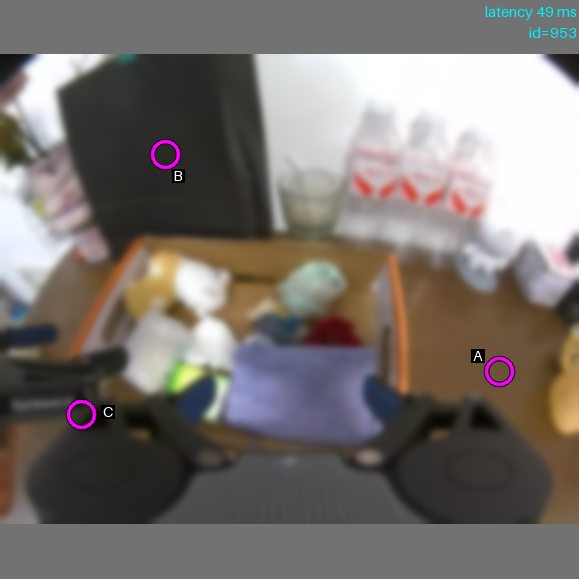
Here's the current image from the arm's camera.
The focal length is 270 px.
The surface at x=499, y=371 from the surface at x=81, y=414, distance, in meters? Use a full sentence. Measured point to point, the surface at x=499, y=371 and the surface at x=81, y=414 are 0.399 metres apart.
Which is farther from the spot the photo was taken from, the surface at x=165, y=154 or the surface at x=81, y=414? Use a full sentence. Comparing the surface at x=165, y=154 with the surface at x=81, y=414, the object at greater depth is the surface at x=165, y=154.
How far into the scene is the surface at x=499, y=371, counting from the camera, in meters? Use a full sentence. Looking through the camera, the surface at x=499, y=371 is about 0.259 metres away.
